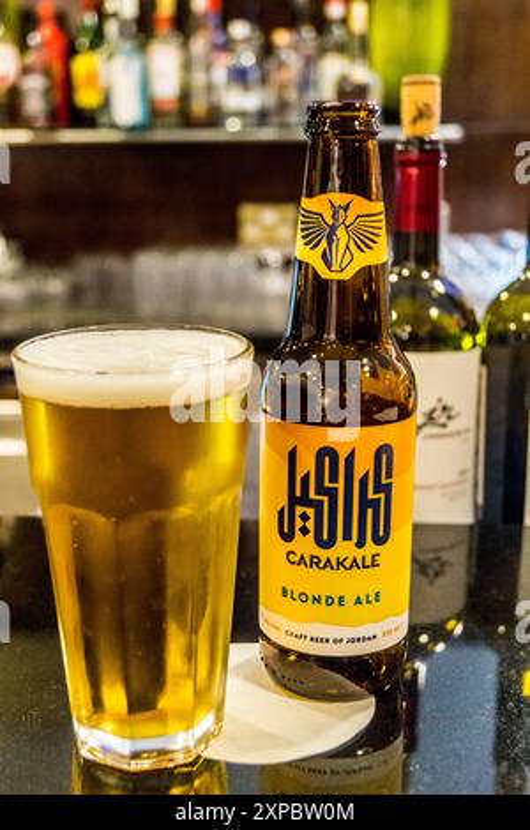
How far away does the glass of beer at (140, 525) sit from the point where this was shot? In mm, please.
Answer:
about 528 mm
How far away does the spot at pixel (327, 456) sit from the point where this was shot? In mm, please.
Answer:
about 561 mm
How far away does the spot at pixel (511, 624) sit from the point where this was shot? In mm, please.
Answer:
about 642 mm
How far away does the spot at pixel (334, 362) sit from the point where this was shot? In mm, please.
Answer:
about 590 mm
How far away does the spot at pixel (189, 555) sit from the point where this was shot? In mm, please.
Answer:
about 538 mm
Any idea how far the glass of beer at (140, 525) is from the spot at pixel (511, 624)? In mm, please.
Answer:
about 191 mm
